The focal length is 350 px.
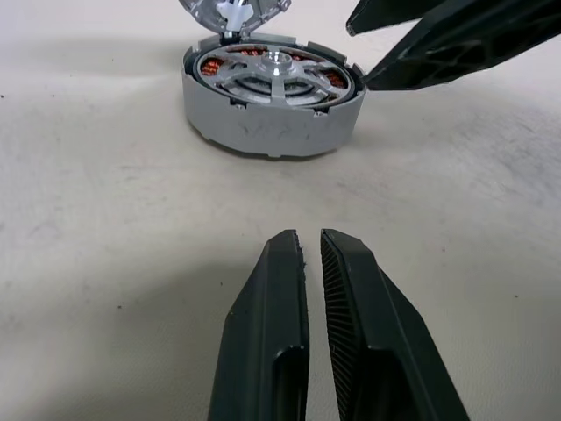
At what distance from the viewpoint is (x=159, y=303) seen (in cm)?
10.3

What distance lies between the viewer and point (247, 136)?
15.2cm

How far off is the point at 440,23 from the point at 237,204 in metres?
0.093

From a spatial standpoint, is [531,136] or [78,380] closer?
[78,380]

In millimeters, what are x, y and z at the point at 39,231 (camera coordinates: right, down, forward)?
(-82, 7, 116)

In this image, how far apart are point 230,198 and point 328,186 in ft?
0.145

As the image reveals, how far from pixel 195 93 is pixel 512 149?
0.181 meters

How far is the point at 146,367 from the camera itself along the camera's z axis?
3.55 inches

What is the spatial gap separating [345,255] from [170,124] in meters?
0.132

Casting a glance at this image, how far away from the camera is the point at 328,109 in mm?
151

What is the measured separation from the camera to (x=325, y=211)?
14.2 centimetres

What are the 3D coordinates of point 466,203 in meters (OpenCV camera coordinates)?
(0.086, -0.004, 0.160)

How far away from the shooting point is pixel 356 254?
0.253ft

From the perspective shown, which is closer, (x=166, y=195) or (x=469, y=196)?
(x=166, y=195)

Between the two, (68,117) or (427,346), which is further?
(68,117)

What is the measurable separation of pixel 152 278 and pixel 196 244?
0.76 inches

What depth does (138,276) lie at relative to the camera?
10.9cm

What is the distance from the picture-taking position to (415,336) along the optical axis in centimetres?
6.1

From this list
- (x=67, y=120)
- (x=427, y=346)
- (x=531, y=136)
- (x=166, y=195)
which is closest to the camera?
(x=427, y=346)

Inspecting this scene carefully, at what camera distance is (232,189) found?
0.474 feet

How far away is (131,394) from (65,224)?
0.066 metres

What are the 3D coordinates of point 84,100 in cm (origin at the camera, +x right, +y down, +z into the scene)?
(-10.3, -5.8, 17.9)

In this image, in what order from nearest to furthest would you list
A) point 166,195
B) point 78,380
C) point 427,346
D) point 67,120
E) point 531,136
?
point 427,346 < point 78,380 < point 166,195 < point 67,120 < point 531,136
